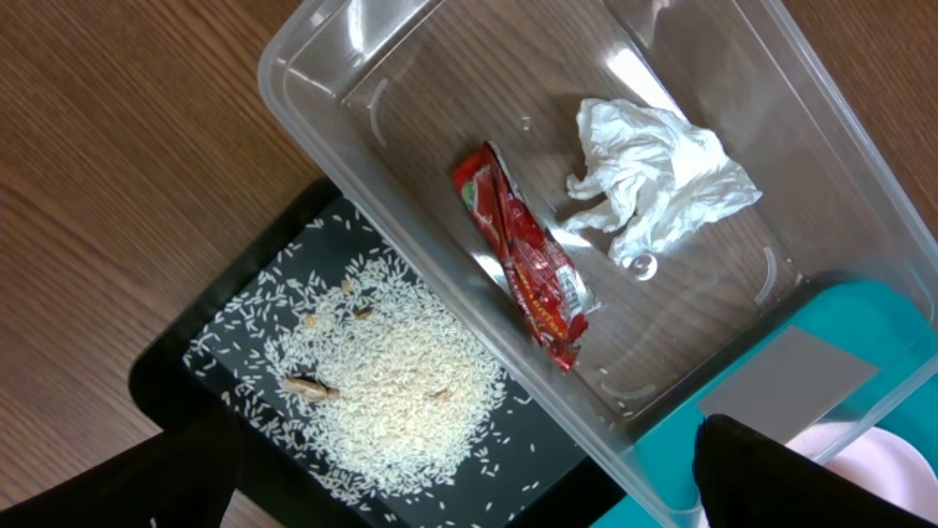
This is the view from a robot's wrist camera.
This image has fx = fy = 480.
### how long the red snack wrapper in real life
5.0 in

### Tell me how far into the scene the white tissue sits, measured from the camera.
9.6 in

